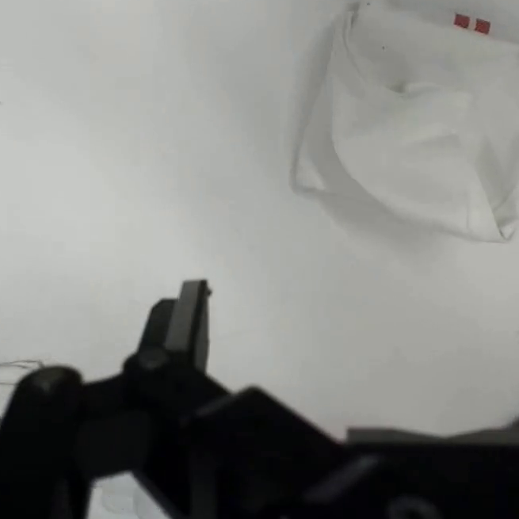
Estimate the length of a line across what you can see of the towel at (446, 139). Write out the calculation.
Actual size ≈ 15.1 cm
Opposite edges: (422, 226), (480, 19)
Size in pixels = sqrt((480 - 422)^2 + (226 - 19)^2) = 215 px
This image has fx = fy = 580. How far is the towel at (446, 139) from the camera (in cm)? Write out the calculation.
Distance from the camera = focal length * actual size / size in pixels = 580 * 15.1 / 215 = 40.7 cm
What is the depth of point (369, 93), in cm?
42.3
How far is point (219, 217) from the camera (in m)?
0.486
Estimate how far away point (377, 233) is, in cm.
48.6
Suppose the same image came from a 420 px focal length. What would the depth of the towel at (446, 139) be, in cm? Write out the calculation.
Distance from the camera = focal length * actual size / size in pixels = 420 * 15.1 / 215 = 29.5 cm
